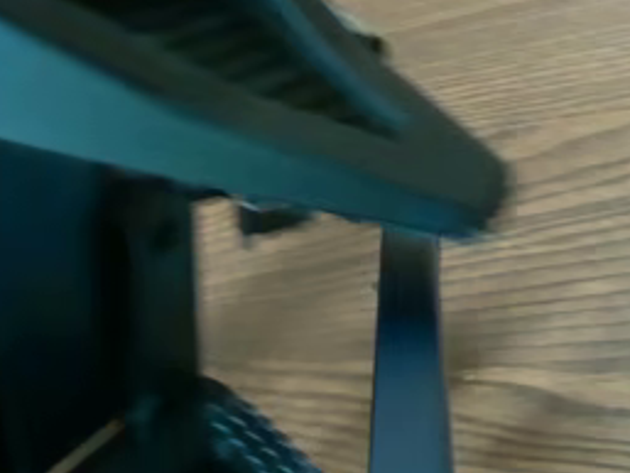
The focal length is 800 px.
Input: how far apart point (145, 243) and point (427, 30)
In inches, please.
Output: 12.6 in.
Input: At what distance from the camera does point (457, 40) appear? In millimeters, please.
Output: 421 mm.
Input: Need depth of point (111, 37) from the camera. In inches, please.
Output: 3.7 in.
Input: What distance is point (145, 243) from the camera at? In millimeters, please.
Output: 161 mm.
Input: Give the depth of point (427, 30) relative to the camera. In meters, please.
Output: 0.443 m.
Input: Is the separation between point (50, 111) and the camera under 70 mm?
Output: Nope.
